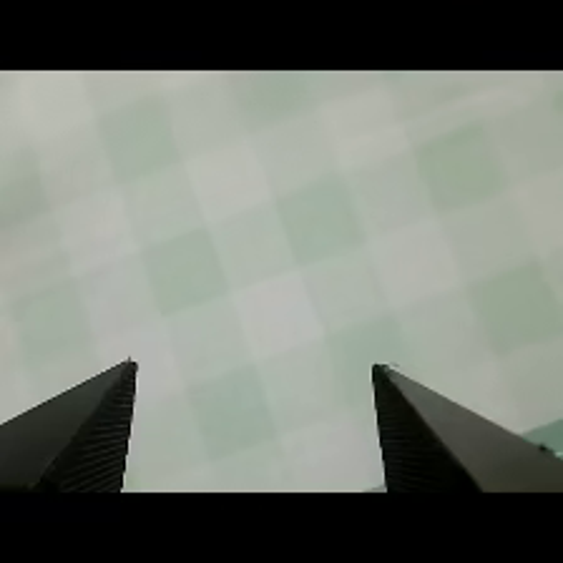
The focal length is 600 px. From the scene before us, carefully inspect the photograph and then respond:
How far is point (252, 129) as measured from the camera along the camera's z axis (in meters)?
0.338

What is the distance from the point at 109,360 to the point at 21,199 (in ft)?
0.349

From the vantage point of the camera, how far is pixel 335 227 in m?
0.329

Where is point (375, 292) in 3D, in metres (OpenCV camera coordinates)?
(0.061, 0.001, 0.324)

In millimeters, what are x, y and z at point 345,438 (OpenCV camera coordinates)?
(44, 77, 316)

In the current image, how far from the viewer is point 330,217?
33.0 centimetres

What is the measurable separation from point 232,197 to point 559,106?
0.183m

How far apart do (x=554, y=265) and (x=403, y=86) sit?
126 mm

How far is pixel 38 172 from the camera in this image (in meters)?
0.346

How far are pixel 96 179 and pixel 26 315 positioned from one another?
0.086 m

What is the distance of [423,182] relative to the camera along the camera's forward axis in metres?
0.328

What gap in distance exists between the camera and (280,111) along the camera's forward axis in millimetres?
338

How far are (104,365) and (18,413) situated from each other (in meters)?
0.054

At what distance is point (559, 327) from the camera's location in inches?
12.37

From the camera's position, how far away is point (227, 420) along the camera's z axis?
0.322 metres

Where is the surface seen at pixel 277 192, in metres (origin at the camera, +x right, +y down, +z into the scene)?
(0.009, -0.055, 0.334)

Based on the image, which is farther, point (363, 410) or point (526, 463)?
point (363, 410)

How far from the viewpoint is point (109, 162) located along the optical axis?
1.125 ft

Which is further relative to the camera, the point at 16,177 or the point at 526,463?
the point at 16,177

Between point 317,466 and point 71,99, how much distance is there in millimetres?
248
